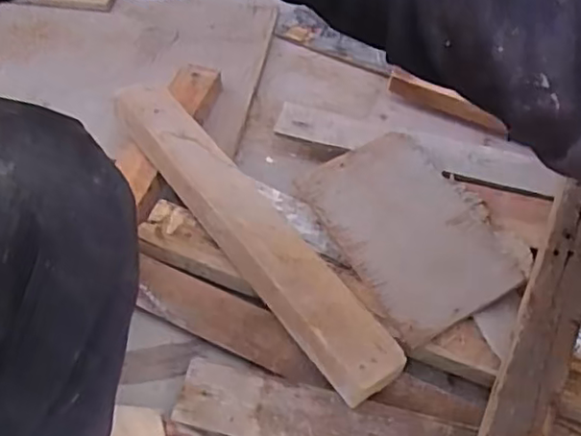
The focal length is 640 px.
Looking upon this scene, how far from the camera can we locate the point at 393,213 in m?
0.756

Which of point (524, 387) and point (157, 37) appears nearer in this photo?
point (524, 387)

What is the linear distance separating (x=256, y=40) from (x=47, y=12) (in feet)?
1.239

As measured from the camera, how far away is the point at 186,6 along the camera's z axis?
3.475 feet

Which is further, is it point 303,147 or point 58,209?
point 303,147

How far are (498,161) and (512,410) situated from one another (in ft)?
1.207

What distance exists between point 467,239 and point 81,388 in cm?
44.8

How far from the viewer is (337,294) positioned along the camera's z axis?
2.158ft

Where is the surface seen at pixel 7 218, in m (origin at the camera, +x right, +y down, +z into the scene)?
(-0.134, 0.000, 0.309)

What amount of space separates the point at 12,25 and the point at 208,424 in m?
0.811

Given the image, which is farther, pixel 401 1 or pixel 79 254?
pixel 79 254

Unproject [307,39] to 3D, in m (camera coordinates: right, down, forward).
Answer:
(0.028, -0.289, 1.041)

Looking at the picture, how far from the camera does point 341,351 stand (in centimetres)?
60.3

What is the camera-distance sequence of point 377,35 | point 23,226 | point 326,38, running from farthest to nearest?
point 326,38
point 23,226
point 377,35

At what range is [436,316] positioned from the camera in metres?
0.673

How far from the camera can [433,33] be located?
233 millimetres

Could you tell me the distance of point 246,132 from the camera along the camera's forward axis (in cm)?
94.5

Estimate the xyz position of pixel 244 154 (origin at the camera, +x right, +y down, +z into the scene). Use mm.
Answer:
(-66, -92, 931)

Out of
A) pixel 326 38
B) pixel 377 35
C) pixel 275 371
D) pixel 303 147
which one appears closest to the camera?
pixel 377 35

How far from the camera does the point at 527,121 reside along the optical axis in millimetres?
231

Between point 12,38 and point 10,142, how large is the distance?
2.902 ft

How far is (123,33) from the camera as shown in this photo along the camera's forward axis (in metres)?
1.073

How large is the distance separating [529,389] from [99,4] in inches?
35.90
